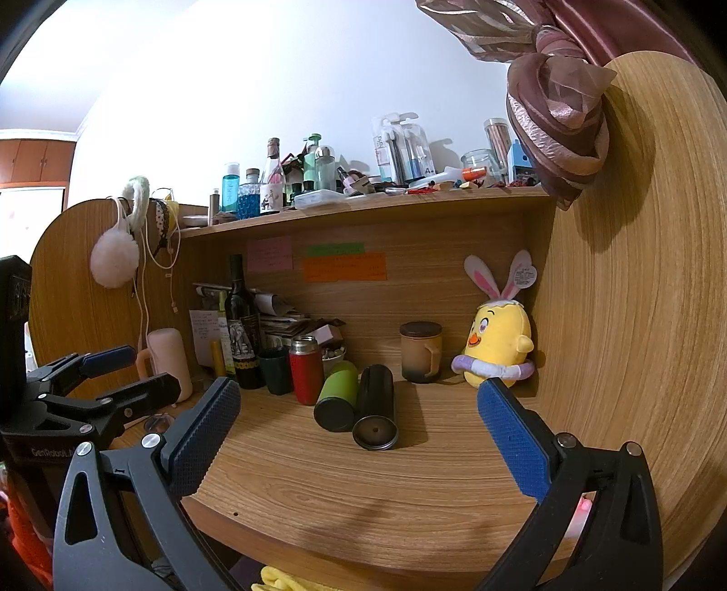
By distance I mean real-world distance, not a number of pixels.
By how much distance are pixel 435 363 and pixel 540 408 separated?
0.741ft

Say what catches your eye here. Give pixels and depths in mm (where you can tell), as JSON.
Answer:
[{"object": "wooden desk", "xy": [364, 491], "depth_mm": 281}, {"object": "lidded brown mug", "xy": [421, 351], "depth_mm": 546}, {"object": "wine bottle", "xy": [242, 328], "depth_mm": 546}, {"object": "wooden side wall", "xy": [636, 318]}, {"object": "dark green cup", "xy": [276, 371], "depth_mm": 530}, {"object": "yellow plush chick", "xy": [498, 346], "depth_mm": 444}]

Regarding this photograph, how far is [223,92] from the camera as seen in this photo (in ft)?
2.235

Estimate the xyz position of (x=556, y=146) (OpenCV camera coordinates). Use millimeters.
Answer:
(161, -126, 158)

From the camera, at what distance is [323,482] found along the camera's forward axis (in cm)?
30.0

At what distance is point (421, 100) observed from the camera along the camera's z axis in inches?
21.50

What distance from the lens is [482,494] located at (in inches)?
9.71

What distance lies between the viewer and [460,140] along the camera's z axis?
1.794ft

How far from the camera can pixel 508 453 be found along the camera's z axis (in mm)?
76

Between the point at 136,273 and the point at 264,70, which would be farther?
the point at 264,70

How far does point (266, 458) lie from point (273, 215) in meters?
0.390

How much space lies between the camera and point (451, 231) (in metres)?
0.578

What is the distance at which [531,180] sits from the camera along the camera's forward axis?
32.8cm

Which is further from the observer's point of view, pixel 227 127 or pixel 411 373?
pixel 227 127

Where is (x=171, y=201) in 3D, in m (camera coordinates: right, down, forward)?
(-0.442, -0.238, 0.525)

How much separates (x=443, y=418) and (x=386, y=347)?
0.862 feet

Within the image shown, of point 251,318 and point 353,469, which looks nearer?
point 353,469

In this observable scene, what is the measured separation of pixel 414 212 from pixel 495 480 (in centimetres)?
44.4
